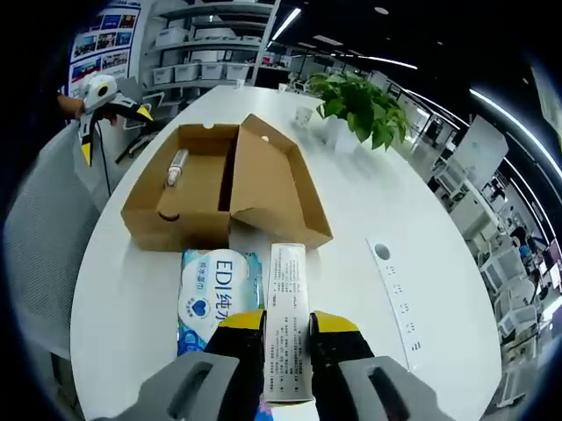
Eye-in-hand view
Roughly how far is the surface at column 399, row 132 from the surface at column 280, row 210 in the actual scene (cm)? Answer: 48.4 centimeters
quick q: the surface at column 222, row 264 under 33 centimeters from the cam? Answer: Yes
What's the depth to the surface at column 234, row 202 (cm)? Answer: 22.0 centimeters
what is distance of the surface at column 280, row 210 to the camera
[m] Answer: 0.294 meters
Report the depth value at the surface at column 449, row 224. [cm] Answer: 57.1 centimeters
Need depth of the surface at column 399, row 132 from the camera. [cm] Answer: 46.0 centimeters
